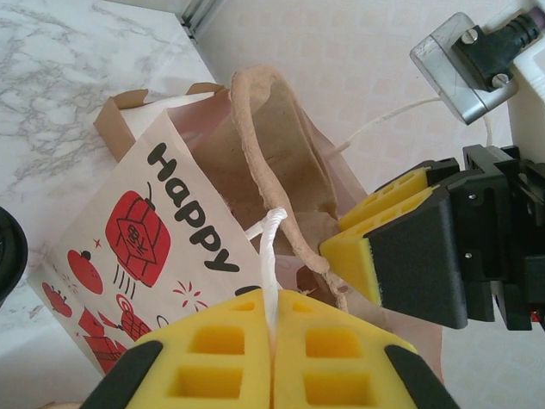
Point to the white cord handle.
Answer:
[270, 247]

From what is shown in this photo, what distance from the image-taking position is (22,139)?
0.352 metres

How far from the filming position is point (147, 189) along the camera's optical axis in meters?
0.165

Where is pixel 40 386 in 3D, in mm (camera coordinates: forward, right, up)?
(278, -194, -151)

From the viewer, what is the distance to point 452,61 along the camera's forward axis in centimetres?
13.1

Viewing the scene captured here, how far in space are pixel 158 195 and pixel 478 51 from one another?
0.483 ft

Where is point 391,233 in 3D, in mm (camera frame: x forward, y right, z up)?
(141, 50, -12)

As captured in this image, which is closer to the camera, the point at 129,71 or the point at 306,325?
the point at 306,325

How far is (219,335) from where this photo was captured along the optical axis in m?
0.071

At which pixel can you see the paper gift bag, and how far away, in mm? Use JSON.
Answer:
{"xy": [161, 221], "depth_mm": 169}

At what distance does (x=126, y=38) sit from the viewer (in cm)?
52.2

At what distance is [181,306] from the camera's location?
0.188m

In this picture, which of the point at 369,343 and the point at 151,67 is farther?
the point at 151,67

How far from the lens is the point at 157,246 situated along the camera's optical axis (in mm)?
179

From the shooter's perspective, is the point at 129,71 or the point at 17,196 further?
the point at 129,71

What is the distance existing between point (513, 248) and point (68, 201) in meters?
0.387

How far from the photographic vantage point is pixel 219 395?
0.060 metres

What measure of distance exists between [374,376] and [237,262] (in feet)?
0.337

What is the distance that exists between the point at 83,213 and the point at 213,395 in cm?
18.4
